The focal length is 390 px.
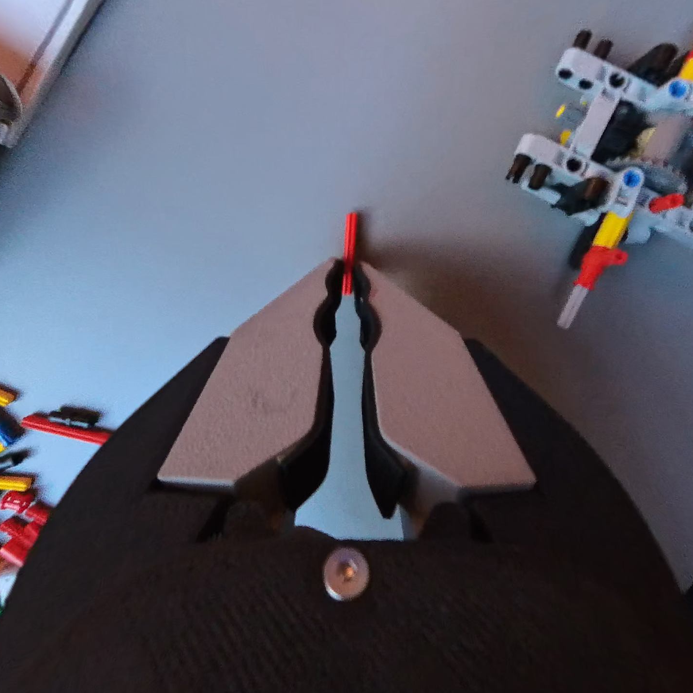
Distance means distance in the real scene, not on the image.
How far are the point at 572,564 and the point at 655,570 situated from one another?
0.036 feet

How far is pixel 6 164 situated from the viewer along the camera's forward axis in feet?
0.465

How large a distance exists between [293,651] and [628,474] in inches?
7.01

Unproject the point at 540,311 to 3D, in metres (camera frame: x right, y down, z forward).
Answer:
(0.079, -0.016, 0.157)

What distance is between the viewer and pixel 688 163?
145 millimetres

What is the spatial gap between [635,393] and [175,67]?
0.224m

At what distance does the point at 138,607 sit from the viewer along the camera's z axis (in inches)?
2.02

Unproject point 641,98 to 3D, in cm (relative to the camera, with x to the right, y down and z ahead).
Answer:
(10.3, -8.7, 12.5)

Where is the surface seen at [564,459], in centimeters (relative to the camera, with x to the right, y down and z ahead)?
(3.8, 1.9, 7.0)

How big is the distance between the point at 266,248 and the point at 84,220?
0.232ft

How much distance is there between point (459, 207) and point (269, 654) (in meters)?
0.144

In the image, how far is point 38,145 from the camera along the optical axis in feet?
0.461

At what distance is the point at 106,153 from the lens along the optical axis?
0.464 feet

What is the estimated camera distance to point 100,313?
15.5cm

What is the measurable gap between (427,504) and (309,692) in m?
0.033

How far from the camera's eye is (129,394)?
0.163 m

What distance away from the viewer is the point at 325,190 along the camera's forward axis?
14.6 cm

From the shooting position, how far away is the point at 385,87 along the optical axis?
13.7 cm
